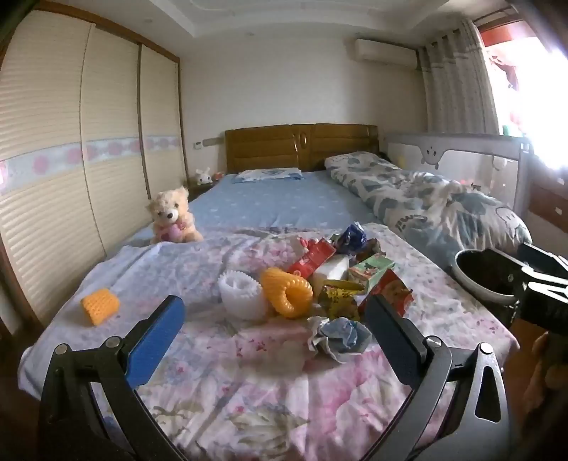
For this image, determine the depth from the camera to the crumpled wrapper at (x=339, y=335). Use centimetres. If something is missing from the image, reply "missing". Roughly 22 centimetres.
